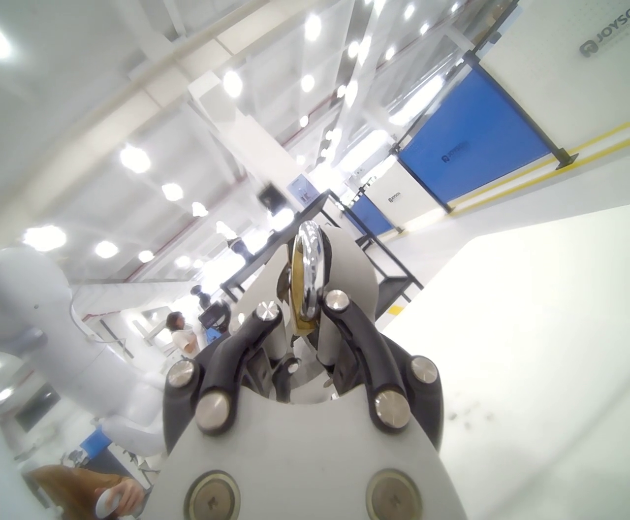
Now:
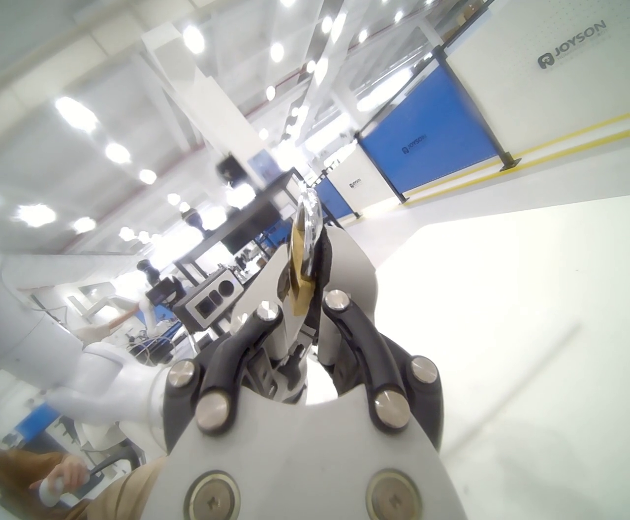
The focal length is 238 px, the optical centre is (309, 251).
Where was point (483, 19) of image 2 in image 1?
[514, 16]
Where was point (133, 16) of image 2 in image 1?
[179, 70]
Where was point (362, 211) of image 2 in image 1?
[404, 226]
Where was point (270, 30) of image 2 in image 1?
[300, 64]
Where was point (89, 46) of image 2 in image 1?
[144, 100]
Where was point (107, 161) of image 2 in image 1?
[164, 198]
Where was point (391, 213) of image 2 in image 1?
[435, 225]
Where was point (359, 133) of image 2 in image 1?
[395, 147]
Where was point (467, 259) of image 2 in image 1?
[527, 272]
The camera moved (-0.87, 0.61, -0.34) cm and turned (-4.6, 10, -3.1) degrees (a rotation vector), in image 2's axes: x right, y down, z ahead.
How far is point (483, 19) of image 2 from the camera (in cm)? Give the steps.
Same point in image 1: (514, 16)
Lens distortion: too large to triangulate
Depth ≈ 142.6 cm
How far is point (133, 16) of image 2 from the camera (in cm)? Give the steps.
Same point in image 1: (179, 70)
Lens distortion: too large to triangulate
Depth ≈ 157.4 cm
